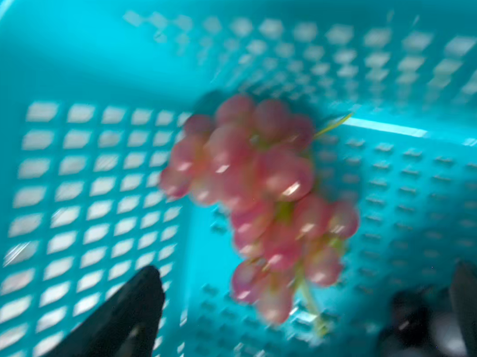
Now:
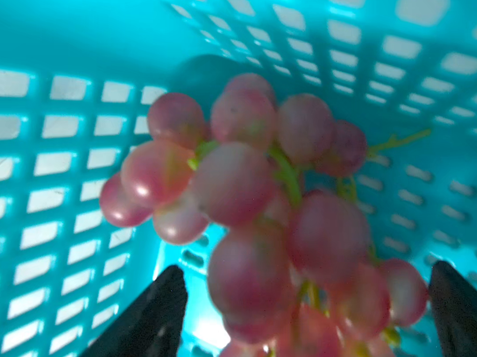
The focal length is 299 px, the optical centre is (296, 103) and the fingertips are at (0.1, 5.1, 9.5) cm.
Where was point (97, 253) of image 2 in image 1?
[156, 223]
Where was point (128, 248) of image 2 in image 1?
[177, 222]
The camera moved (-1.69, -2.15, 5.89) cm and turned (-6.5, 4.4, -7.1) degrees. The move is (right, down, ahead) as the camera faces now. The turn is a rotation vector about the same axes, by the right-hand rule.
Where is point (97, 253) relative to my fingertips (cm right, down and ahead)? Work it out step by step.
Same point in image 1: (156, 223)
Lens distortion: small
Without the rotation = (156, 223) rotated by (6.5, -4.4, 7.1) degrees = (121, 170)
Shift in y = 170 - 253 = -83 px
Pixels from centre = 170 - 103 = 67 px
Depth = (focal length * move down - pixels from centre * move ahead) / shift = (299 * (-2.15) - 67 * 5.89) / (-83) = (-642.85 - 394.63) / (-83) = -1037.48 / (-83) = 12.5 cm
Right of the camera ≈ -8.4 cm
Down from the camera ≈ 5.9 cm
From the fingertips = (right, down, depth) - fingertips = (-8.4, 5.9, 12.5) - (0.1, 5.1, 9.5) = (-8.5, 0.8, 3.0) cm
Is that point where the fingertips would close? no
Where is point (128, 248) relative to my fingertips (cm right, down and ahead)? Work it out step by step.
Same point in image 1: (177, 222)
Lens distortion: small
Without the rotation = (177, 222) rotated by (6.5, -4.4, 7.1) degrees = (142, 171)
Shift in y = 171 - 248 = -77 px
Pixels from centre = 171 - 103 = 68 px
Depth = (focal length * move down - pixels from centre * move ahead) / shift = (299 * (-2.15) - 68 * 5.89) / (-77) = (-642.85 - 400.52) / (-77) = -1043.37 / (-77) = 13.6 cm
Right of the camera ≈ -7.7 cm
Down from the camera ≈ 6.2 cm
From the fingertips = (right, down, depth) - fingertips = (-7.7, 6.2, 13.6) - (0.1, 5.1, 9.5) = (-7.8, 1.1, 4.1) cm
Is that point where the fingertips would close? no
